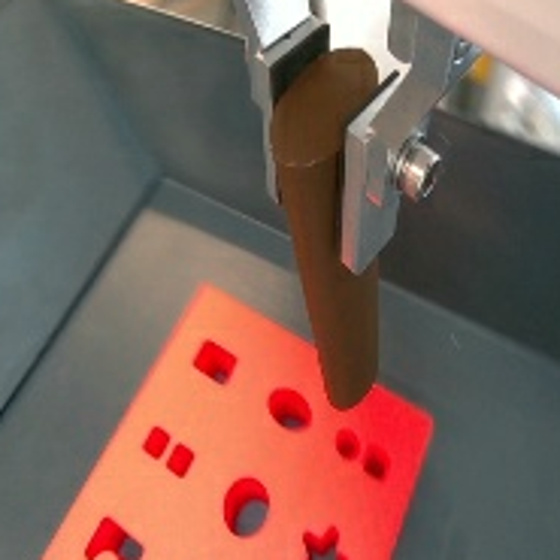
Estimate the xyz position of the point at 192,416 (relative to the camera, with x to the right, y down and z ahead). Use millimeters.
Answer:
(-73, 86, 396)

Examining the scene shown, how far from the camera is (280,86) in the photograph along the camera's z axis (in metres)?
0.135

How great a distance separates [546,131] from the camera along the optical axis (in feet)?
1.357

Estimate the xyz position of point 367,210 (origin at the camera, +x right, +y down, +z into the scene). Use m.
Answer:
(0.024, -0.014, 0.129)

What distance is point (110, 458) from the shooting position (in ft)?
1.264

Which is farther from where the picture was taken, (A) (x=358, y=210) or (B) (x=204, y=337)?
(B) (x=204, y=337)

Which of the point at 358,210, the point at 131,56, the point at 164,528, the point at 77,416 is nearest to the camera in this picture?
the point at 358,210

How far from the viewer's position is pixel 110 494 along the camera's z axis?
14.66 inches

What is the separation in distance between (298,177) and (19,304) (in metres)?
0.449

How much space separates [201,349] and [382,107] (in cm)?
33.6

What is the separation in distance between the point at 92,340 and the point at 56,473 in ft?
0.346

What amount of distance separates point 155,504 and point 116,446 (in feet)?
0.173

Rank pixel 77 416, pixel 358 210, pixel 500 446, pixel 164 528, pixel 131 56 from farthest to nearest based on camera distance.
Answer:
pixel 131 56 > pixel 77 416 > pixel 500 446 > pixel 164 528 > pixel 358 210

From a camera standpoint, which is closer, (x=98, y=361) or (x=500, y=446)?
(x=500, y=446)

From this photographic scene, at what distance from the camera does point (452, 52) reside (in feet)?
0.314

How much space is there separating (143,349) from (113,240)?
118 millimetres

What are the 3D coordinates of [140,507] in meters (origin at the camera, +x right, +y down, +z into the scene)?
(-0.108, 0.133, 0.366)

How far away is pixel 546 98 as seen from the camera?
0.395 meters

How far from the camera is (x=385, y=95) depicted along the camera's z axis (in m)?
0.115

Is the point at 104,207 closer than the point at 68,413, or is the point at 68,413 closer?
the point at 68,413

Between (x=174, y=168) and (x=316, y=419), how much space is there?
0.307 meters

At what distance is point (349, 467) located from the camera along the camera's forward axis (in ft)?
1.196

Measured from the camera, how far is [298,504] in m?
0.356
